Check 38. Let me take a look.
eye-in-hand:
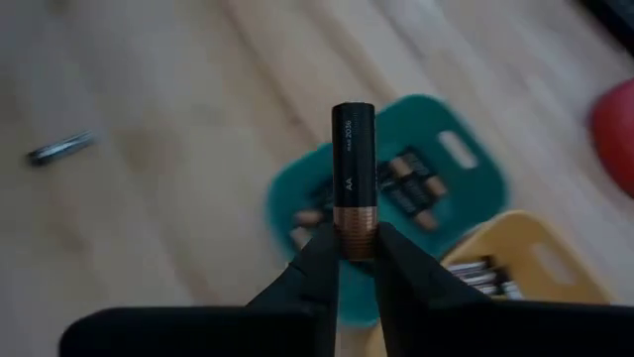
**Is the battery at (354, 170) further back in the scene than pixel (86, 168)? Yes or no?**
no

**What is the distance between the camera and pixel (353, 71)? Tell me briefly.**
The camera's distance to pixel (353, 71) comes out to 30.2 centimetres.

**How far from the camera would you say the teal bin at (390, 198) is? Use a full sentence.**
The teal bin at (390, 198) has a depth from the camera of 25.9 centimetres.

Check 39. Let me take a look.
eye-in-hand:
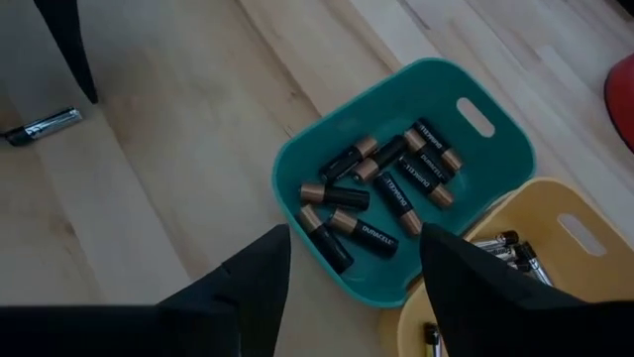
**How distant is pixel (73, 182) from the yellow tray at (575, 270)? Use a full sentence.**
The Euclidean distance from the yellow tray at (575, 270) to pixel (73, 182) measures 34.0 centimetres.

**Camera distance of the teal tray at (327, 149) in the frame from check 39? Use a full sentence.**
From where the picture was taken, the teal tray at (327, 149) in the frame from check 39 is about 21.8 centimetres away.

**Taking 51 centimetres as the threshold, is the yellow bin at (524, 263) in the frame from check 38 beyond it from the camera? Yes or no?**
no

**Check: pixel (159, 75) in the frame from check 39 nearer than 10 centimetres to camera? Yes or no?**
no

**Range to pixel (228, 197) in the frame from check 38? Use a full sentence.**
In camera coordinates, pixel (228, 197) in the frame from check 38 has a depth of 24.7 centimetres.

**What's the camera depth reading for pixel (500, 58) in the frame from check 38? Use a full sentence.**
Measured from the camera, pixel (500, 58) in the frame from check 38 is 33.7 centimetres away.

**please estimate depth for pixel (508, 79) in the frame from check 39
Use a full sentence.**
Along the camera's viewing axis, pixel (508, 79) in the frame from check 39 is 30.0 centimetres out.

